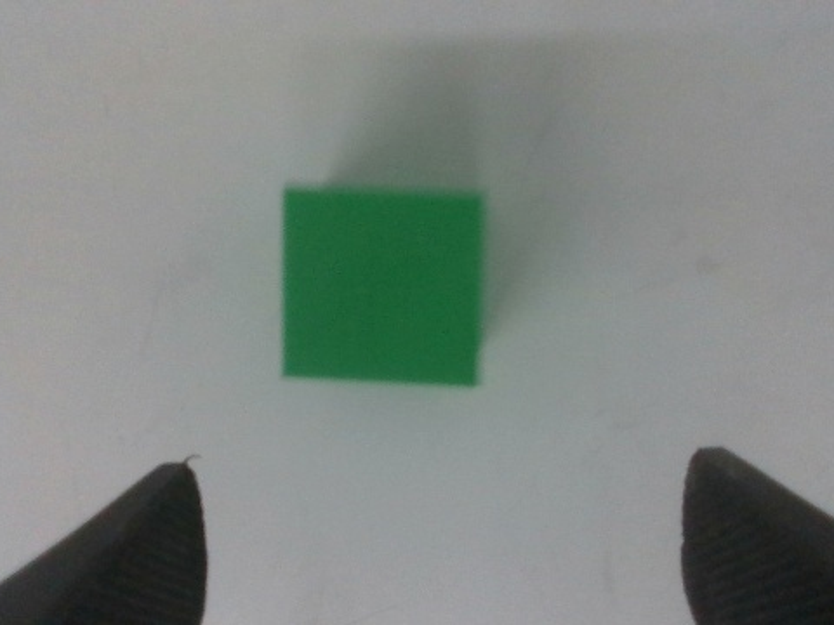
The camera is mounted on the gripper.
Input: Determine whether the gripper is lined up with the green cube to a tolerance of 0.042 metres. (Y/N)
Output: Y
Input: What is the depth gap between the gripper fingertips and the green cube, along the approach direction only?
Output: It's 0.081 metres.
